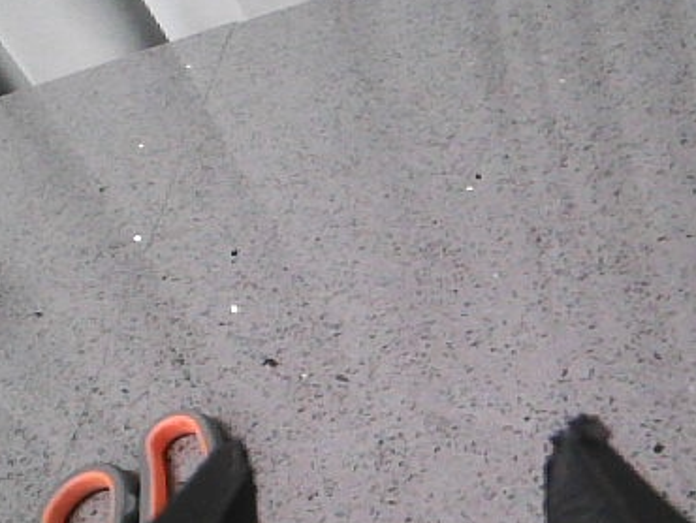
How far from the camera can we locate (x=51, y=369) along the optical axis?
44.1cm

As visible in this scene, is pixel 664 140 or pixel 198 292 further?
pixel 198 292

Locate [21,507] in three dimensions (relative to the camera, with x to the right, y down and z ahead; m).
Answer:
(-0.130, 0.098, 0.380)

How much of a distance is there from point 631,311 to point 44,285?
0.31 metres

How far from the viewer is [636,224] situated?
35.7 cm

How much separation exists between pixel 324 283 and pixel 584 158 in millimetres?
127

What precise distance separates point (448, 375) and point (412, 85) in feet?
0.70

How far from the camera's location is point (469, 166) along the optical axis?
42.9 cm

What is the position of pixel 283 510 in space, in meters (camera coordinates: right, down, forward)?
(-0.022, 0.087, 0.325)

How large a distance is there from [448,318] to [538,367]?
0.158 ft

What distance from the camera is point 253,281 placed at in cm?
42.9

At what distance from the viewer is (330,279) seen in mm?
409

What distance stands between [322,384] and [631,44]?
0.763 ft

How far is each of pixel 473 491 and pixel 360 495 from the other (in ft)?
0.13

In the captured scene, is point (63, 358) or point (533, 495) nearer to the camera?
point (533, 495)

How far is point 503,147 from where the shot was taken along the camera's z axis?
42.8cm

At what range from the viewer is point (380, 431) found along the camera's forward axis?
333 mm

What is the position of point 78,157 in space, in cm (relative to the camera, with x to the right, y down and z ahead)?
(-17.0, -6.6, 59.9)

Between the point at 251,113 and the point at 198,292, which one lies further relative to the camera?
the point at 251,113

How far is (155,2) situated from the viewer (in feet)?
2.21

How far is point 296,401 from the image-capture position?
14.23 inches

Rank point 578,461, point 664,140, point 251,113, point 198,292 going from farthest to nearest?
point 251,113
point 198,292
point 664,140
point 578,461

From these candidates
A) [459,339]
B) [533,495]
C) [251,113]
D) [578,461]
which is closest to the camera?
[578,461]
